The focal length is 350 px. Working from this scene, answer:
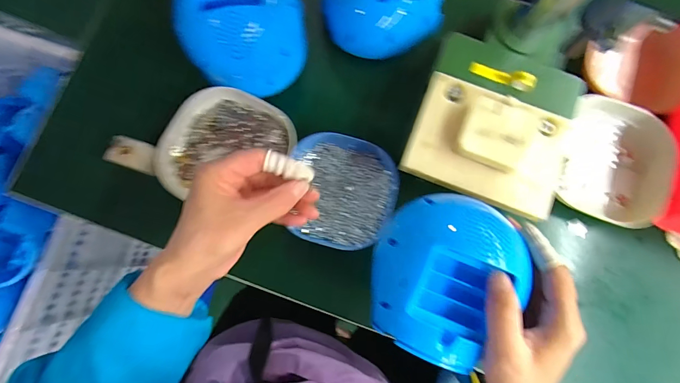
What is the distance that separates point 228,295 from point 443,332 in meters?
0.450

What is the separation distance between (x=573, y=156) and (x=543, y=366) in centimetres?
31.4

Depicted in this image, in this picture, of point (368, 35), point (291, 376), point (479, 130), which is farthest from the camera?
point (368, 35)

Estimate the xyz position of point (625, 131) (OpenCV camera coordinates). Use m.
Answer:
(0.346, -0.073, 0.427)

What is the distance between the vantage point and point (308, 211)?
306 mm

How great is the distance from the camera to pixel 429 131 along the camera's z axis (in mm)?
360

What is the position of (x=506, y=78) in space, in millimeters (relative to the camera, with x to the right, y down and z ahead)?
(182, -123, 385)

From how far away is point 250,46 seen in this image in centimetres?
38.6

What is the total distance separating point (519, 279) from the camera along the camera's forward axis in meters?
0.275

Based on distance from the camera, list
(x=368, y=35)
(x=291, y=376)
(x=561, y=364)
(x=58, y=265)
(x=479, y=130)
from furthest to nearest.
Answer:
(x=58, y=265), (x=368, y=35), (x=291, y=376), (x=479, y=130), (x=561, y=364)

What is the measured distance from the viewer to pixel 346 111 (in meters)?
0.456

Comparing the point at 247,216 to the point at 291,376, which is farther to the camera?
the point at 291,376

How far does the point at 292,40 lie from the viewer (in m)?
0.417

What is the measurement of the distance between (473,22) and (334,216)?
0.931 feet

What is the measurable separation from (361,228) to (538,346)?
0.208m

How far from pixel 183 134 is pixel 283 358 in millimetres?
290

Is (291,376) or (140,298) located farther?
(291,376)

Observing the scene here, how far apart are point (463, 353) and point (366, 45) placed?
13.73 inches

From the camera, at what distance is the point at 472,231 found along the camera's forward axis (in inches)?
11.91

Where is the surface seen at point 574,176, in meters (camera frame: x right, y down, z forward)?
(0.310, -0.020, 0.465)

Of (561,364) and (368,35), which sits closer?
(561,364)

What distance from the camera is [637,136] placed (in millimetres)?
418

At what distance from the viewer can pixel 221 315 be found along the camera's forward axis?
611 mm
